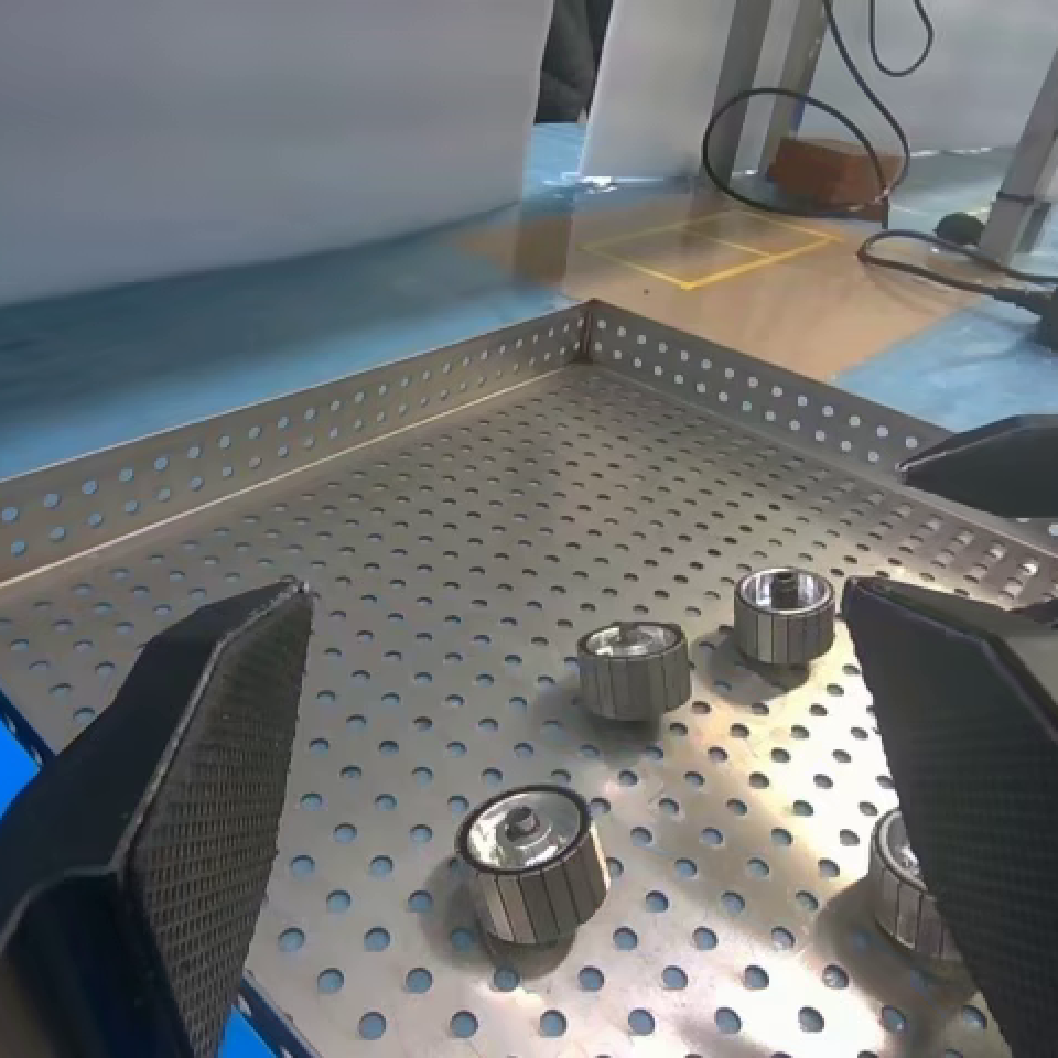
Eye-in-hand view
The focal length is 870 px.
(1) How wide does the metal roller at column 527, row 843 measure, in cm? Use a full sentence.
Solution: A gripper closing on the metal roller at column 527, row 843 needs an opening of about 3.3 centimetres.
